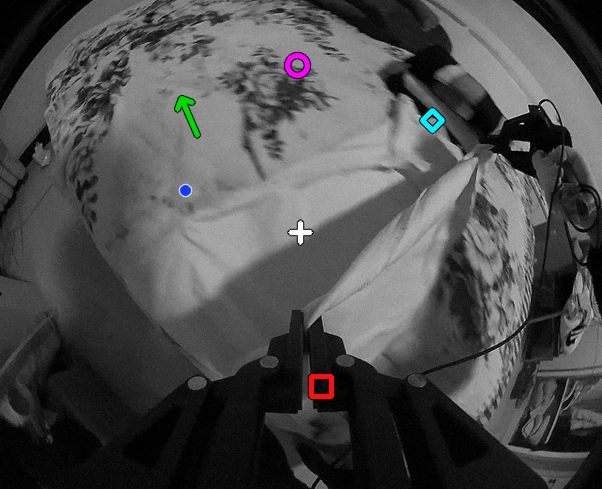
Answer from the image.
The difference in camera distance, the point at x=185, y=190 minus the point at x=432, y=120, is -0.127 m.
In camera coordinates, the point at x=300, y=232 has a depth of 0.254 m.
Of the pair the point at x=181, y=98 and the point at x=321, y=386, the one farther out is the point at x=181, y=98.
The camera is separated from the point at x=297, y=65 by 0.313 m.
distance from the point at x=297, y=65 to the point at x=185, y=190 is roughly 0.306 m
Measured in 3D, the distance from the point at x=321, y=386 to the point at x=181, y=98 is 0.361 m.
